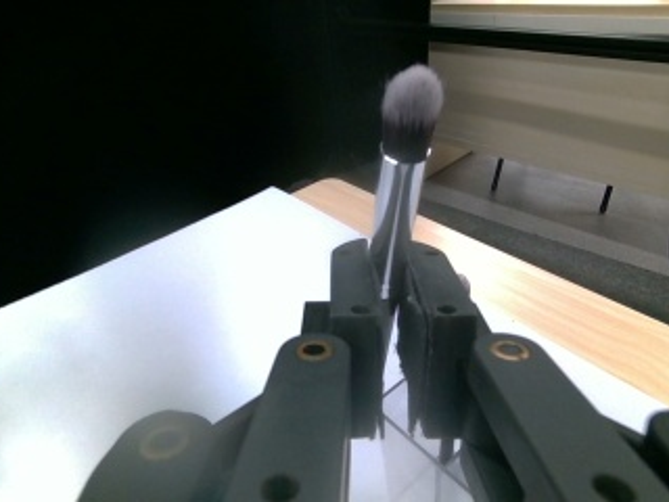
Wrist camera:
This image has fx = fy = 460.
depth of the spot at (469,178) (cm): 203.0
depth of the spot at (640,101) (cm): 117.0
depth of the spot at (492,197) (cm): 187.1
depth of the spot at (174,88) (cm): 102.2
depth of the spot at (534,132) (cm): 144.4
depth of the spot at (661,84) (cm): 111.7
